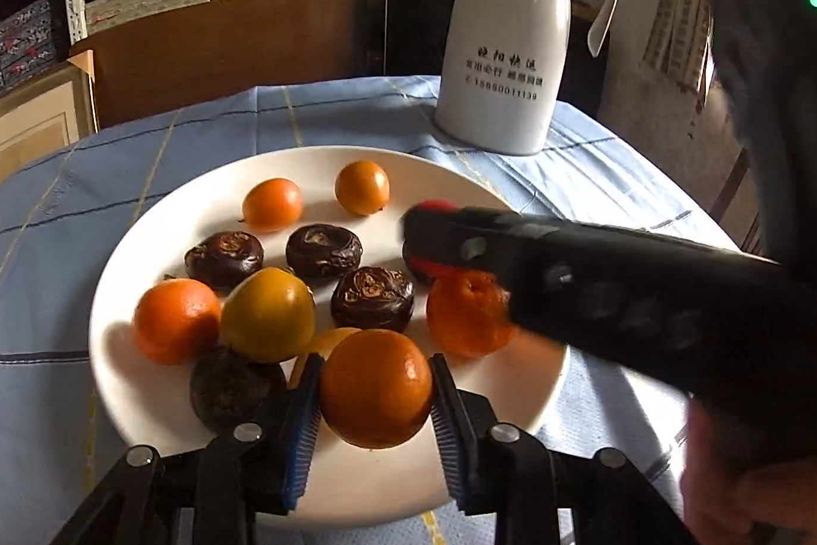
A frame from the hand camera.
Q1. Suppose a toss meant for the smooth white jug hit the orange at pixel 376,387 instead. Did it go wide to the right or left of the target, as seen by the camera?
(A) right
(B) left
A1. B

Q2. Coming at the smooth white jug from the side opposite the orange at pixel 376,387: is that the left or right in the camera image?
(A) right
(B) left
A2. A

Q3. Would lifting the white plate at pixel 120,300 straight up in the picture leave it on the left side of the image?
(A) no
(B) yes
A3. B

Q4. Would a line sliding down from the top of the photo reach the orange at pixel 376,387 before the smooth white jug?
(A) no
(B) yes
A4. A

